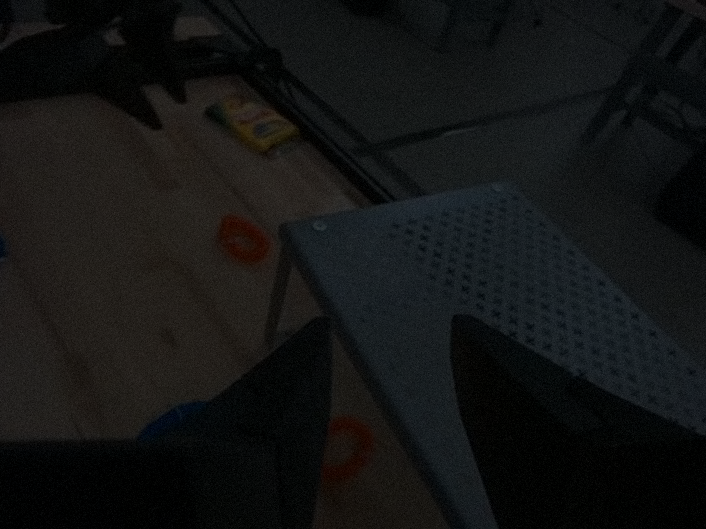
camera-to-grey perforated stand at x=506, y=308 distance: 312 mm
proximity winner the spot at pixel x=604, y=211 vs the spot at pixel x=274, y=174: the spot at pixel x=274, y=174
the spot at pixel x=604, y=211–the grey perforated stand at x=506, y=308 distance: 2329 mm
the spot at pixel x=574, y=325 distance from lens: 315 mm
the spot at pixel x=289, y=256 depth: 311 mm
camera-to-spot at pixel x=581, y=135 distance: 2867 mm
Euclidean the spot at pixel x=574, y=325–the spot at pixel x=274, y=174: 374 mm
